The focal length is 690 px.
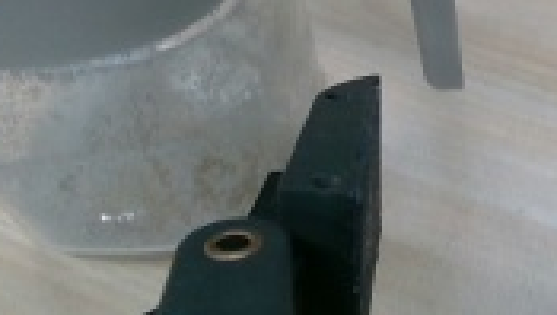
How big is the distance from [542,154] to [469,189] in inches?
0.83

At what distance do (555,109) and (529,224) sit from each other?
0.035 meters

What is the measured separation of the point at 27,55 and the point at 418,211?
90 mm

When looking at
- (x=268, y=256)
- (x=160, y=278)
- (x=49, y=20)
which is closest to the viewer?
(x=268, y=256)

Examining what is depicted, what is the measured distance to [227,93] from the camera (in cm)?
14.1

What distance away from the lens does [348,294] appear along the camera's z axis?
7.6cm

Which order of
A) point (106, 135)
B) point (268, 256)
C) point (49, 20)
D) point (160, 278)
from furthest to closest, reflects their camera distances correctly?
point (160, 278), point (106, 135), point (49, 20), point (268, 256)

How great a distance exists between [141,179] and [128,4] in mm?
45

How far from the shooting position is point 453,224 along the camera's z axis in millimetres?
160

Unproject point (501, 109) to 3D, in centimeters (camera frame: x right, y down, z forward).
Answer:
(5.9, -1.2, 17.6)

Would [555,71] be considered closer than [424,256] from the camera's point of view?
No

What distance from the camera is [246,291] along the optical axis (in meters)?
0.066

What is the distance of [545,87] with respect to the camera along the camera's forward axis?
0.581 feet

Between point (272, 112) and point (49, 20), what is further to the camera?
point (272, 112)

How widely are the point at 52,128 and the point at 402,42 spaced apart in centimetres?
10.0

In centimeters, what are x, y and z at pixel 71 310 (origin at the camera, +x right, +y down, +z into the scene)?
(-4.5, 3.4, 17.1)

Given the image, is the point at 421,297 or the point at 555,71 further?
the point at 555,71

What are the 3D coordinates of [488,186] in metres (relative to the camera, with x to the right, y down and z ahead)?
(0.051, 0.007, 0.164)

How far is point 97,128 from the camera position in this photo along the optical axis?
0.452ft

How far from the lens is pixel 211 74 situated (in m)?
0.136

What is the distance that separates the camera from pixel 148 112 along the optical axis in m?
0.136

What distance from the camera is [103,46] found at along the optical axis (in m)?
0.121

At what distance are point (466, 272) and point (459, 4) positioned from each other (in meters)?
0.088
